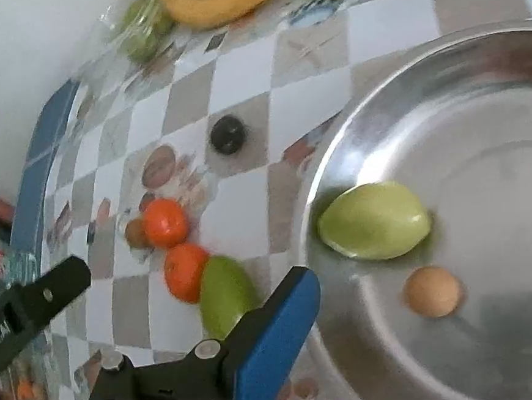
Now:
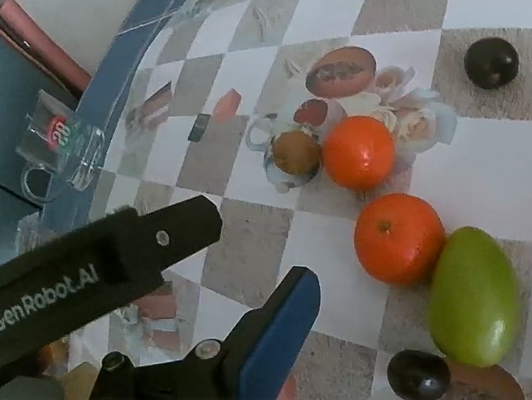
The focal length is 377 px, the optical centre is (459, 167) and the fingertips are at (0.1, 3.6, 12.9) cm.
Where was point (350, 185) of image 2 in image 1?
[166, 246]
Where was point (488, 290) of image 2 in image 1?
[225, 296]
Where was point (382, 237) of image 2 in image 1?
[173, 274]
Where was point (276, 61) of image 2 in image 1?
[125, 169]
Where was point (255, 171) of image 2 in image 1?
[126, 253]
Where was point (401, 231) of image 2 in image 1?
[180, 267]
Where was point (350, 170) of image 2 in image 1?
[160, 236]
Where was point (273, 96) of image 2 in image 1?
[126, 196]
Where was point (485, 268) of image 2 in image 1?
[225, 280]
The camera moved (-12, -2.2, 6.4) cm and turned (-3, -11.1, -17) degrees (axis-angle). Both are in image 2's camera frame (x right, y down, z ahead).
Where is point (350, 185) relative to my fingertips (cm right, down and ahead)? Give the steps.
Same point in image 1: (166, 246)
Lens distortion: too large to triangulate
Depth by eye ~ 17.5 cm
Right of the camera ~ -5.2 cm
Down from the camera ~ 0.9 cm
From the fingertips = (right, down, depth) - fingertips = (-5.2, 0.9, 17.5) - (0.1, 3.6, 12.9) = (-5.3, -2.7, 4.6) cm
Is that point where the fingertips would close? no
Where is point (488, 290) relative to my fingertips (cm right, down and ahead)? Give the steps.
Same point in image 1: (225, 296)
Lens distortion: too large to triangulate
Depth by eye ~ 13.2 cm
Right of the camera ~ 1.1 cm
Down from the camera ~ 4.5 cm
From the fingertips = (right, down, depth) - fingertips = (1.1, 4.5, 13.2) - (0.1, 3.6, 12.9) = (1.0, 0.9, 0.3) cm
Is that point where the fingertips would close? yes
